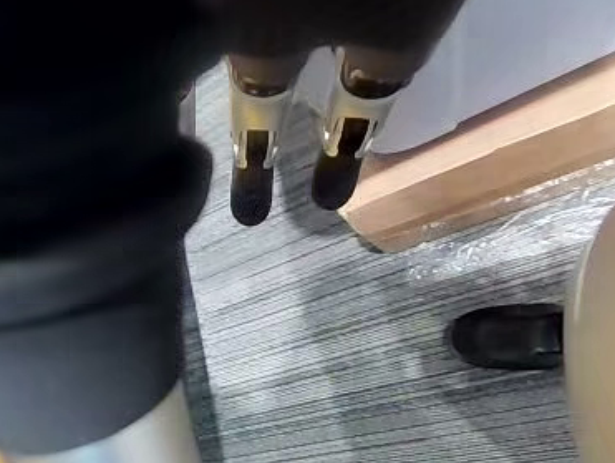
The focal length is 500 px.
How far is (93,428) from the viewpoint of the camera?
6.9 centimetres

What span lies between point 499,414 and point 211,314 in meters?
0.366

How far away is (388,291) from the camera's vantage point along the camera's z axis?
60.4 cm

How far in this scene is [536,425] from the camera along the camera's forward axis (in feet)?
1.732

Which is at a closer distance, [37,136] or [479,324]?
[37,136]

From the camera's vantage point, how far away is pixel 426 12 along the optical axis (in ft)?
0.274

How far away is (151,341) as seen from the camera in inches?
2.82

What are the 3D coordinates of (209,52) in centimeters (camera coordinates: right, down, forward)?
(-1.2, -2.2, 6.5)

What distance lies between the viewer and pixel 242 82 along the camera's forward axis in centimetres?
14.0

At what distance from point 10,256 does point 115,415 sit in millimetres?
30

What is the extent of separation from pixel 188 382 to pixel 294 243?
24.7cm

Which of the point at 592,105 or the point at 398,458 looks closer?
the point at 592,105

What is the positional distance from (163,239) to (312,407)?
1.899 feet

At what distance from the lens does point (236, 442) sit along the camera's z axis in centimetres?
63.1

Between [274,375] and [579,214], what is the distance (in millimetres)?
368

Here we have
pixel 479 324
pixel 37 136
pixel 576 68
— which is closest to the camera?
pixel 37 136

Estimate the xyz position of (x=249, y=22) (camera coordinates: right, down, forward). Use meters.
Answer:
(-0.009, -0.029, 0.075)

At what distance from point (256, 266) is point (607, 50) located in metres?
0.428

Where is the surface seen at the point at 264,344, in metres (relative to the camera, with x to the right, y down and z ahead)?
(-0.055, 0.147, 0.646)

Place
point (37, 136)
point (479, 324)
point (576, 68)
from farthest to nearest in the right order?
point (479, 324) → point (576, 68) → point (37, 136)

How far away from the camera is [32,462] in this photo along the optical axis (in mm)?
69

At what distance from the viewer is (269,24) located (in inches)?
3.02

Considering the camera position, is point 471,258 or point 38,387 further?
point 471,258
